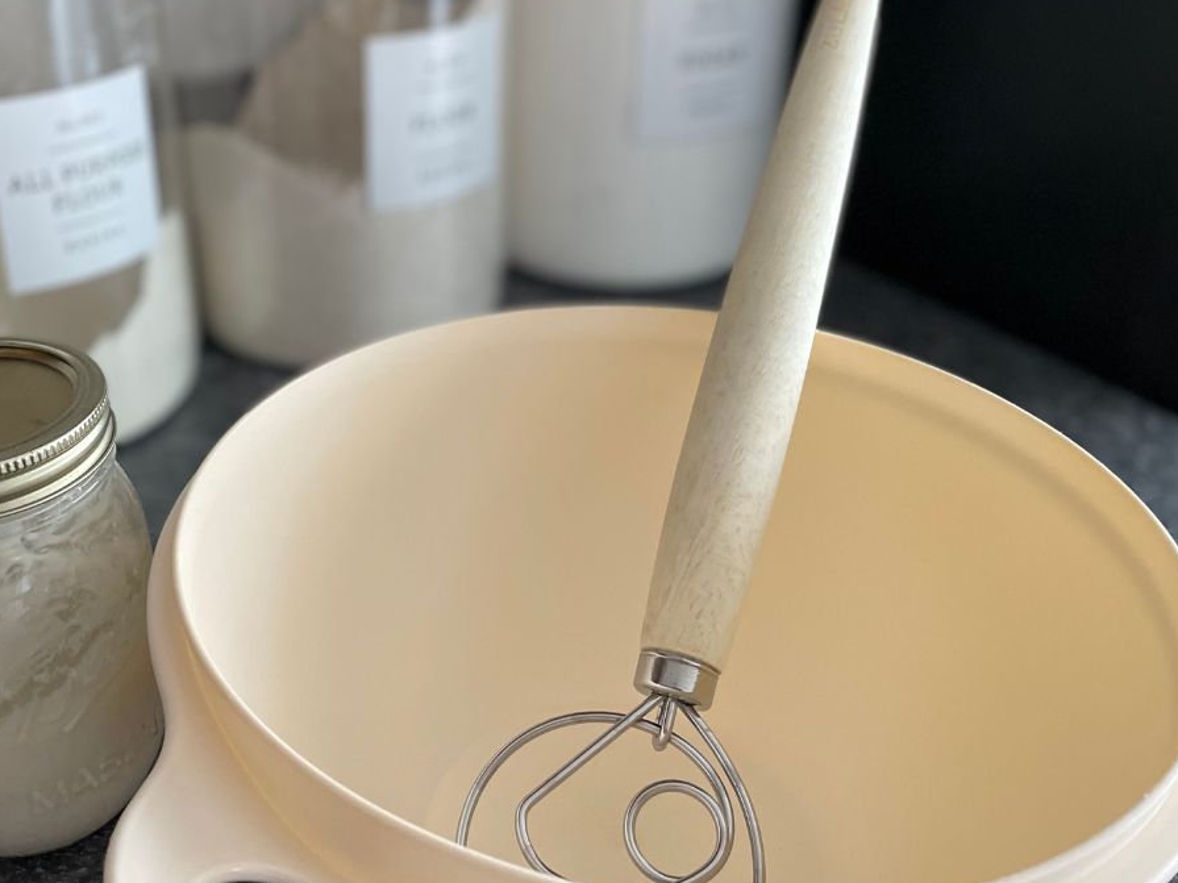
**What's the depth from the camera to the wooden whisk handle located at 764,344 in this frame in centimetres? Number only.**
55.1

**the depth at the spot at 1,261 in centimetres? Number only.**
71.2

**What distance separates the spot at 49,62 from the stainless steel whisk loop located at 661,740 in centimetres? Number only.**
32.1

